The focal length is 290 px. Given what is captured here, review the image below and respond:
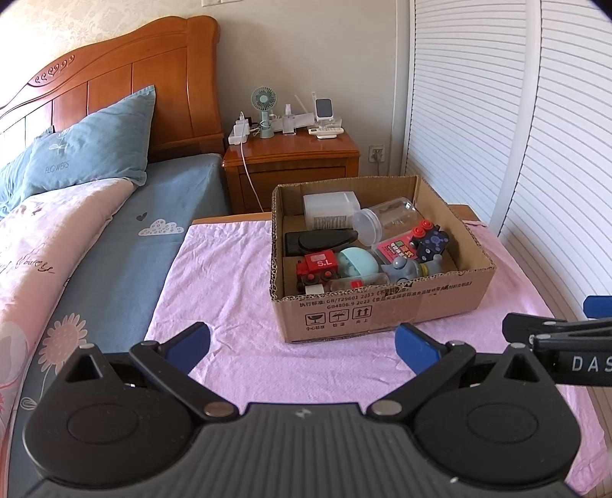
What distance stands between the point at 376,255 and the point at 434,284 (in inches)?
4.86

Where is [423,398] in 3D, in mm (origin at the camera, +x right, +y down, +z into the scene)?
(31, 36, 62)

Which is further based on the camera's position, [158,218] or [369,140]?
[369,140]

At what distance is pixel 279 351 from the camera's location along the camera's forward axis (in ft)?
0.988

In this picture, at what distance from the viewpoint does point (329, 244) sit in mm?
378

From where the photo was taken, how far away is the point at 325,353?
0.294 m

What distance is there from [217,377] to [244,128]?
965mm

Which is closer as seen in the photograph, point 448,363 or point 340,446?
point 340,446

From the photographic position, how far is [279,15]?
0.865 m

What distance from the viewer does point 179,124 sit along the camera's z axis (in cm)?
96.0

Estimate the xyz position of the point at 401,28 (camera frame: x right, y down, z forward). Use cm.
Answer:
(43.0, -100.3, 89.5)

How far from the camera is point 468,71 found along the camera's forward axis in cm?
63.2

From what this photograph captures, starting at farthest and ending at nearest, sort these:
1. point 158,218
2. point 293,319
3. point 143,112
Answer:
point 143,112 → point 158,218 → point 293,319

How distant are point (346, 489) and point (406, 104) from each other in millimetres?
1417

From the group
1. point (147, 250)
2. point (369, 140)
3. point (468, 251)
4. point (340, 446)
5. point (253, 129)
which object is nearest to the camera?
point (340, 446)

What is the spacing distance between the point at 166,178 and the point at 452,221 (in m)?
0.869

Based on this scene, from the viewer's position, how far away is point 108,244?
1.994ft

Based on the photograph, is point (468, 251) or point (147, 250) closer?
point (468, 251)

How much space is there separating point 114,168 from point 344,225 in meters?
0.813

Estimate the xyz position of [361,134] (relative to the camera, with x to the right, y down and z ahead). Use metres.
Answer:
(0.279, -0.587, 1.260)

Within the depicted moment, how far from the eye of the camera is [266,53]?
0.974 m

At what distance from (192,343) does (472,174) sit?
3.043ft

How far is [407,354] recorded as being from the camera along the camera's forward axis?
0.390ft
